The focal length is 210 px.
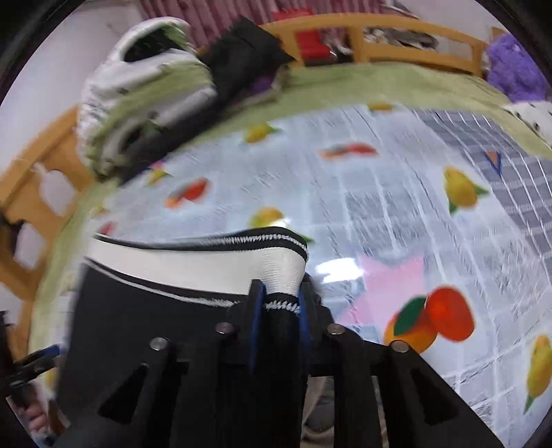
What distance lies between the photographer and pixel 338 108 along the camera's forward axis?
1.184ft

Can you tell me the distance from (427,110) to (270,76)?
0.455 meters

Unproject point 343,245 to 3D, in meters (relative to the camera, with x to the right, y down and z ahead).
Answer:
(0.060, 0.011, 0.198)

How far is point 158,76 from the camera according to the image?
0.359 m

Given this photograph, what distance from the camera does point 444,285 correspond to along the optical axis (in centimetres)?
14.2

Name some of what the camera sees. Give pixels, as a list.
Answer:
- wooden bed rail (396,38)

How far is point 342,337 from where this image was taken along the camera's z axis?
7.0 cm

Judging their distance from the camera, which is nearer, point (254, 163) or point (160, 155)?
point (254, 163)

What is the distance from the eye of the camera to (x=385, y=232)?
0.192 meters

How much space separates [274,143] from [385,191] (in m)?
0.206

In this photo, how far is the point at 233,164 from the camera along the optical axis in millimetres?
333

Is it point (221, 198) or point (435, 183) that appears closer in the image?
point (435, 183)

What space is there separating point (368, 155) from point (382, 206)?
96mm

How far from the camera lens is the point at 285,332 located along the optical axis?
9.8 centimetres

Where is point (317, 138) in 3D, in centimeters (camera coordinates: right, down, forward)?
(6.1, -15.5, 31.6)

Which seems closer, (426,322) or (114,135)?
(426,322)

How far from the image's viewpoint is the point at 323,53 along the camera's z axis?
3.635 ft

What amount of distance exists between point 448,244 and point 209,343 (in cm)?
21.5
